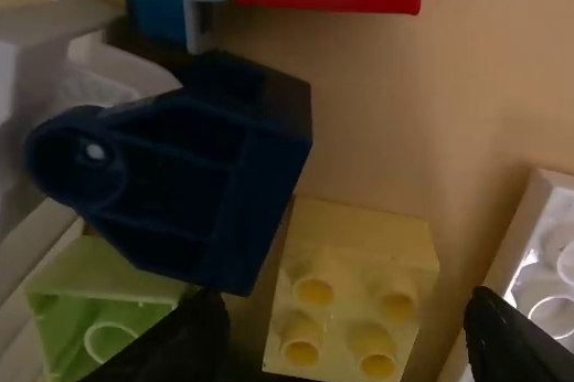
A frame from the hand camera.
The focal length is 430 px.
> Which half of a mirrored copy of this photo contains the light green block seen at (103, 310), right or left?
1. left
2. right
2
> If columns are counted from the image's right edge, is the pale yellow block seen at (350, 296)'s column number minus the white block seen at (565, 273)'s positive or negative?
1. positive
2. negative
1
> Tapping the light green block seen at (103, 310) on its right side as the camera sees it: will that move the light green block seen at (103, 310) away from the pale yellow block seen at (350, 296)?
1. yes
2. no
1
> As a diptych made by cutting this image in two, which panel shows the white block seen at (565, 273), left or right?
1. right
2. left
1
